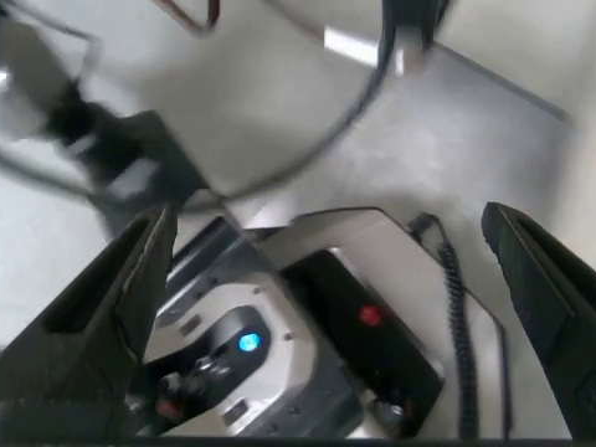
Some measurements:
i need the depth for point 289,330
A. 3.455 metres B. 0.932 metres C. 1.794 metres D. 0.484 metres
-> D. 0.484 metres
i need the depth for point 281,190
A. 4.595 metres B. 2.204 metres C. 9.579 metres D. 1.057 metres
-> D. 1.057 metres
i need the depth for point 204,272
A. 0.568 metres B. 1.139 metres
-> A. 0.568 metres
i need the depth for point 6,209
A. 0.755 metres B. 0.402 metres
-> A. 0.755 metres
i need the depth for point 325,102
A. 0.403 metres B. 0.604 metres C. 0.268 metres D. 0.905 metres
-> D. 0.905 metres
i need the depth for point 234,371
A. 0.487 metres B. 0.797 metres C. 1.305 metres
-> A. 0.487 metres
